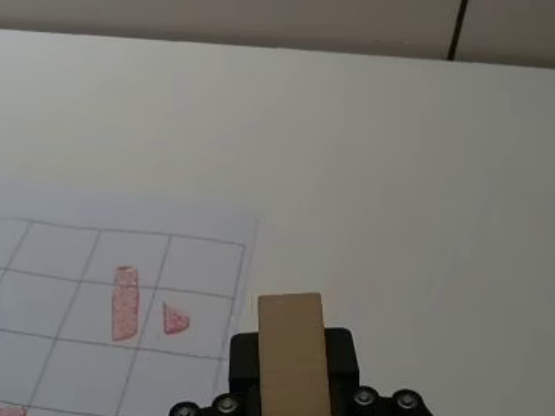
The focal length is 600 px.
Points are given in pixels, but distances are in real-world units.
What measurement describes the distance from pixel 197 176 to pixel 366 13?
0.17 m

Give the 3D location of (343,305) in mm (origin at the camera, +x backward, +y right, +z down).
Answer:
(-306, 33, 49)

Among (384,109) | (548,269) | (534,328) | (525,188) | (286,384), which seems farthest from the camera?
(384,109)

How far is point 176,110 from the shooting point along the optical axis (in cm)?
38.8

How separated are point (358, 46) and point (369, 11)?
0.03m

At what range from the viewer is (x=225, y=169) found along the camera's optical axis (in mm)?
359

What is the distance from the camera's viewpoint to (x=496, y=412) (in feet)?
0.90

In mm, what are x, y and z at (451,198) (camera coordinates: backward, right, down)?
(-351, 101, -6)

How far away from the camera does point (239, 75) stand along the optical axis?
411 mm

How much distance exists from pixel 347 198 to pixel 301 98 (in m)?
0.09

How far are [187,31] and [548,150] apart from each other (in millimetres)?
260

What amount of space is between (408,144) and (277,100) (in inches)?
3.56

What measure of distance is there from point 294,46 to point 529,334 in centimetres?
25.4

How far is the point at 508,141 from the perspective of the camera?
1.242 feet

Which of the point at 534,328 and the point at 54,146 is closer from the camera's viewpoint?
the point at 534,328

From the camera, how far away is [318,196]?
1.145 feet

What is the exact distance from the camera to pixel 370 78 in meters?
0.41

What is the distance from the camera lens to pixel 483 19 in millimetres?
407

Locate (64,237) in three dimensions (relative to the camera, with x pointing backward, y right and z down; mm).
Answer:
(-324, -114, 16)

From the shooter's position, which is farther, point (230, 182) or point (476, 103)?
point (476, 103)

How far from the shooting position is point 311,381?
0.16m

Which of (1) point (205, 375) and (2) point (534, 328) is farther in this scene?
(2) point (534, 328)

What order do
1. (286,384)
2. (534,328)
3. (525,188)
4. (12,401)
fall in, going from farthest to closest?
(525,188), (534,328), (12,401), (286,384)
